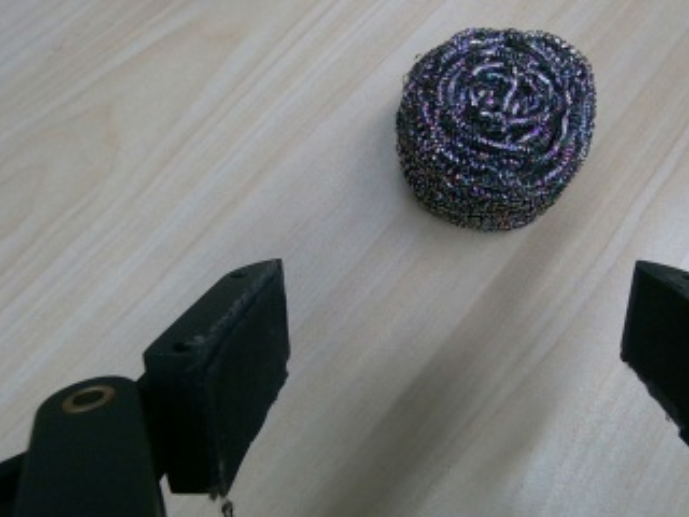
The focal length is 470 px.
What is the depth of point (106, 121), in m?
0.166
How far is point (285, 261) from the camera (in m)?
0.153
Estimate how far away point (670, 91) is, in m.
0.173
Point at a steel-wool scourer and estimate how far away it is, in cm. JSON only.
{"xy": [496, 128], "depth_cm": 12.2}
